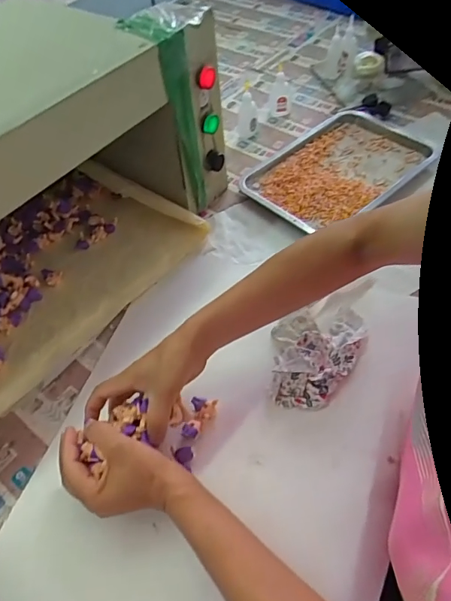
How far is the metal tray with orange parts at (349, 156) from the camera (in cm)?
78.9
